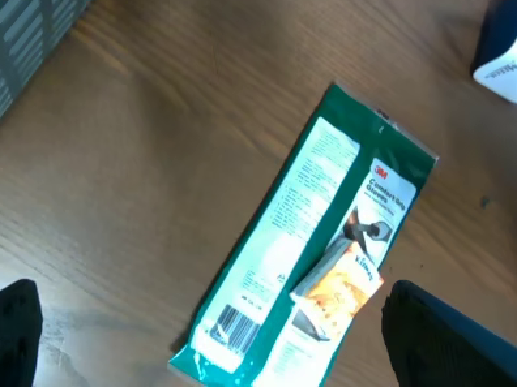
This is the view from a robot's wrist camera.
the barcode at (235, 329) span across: 1.4 inches.
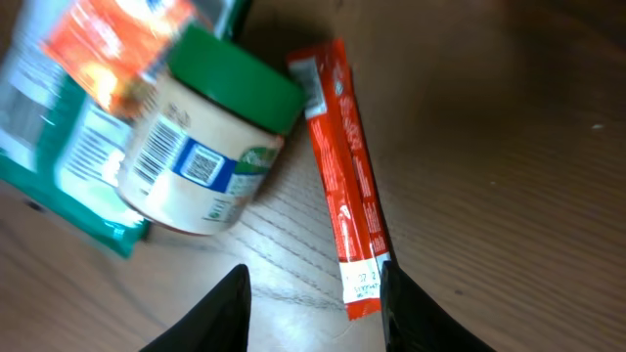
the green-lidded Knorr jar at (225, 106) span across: 2.3 inches.
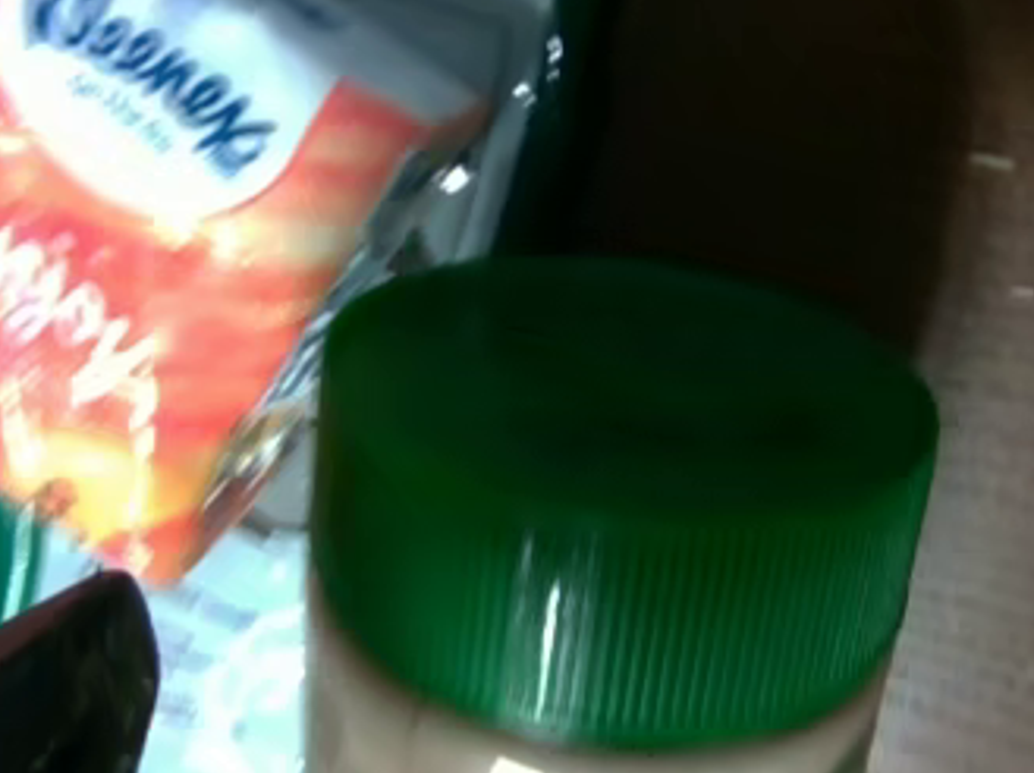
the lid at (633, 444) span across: 2.2 inches.
